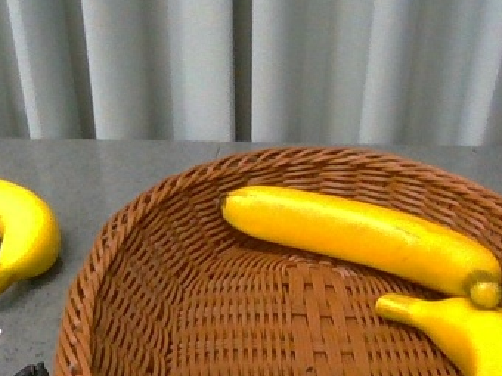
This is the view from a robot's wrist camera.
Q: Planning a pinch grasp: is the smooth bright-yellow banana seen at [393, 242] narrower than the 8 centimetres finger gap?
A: Yep
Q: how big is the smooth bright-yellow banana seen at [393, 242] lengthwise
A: 18.2 centimetres
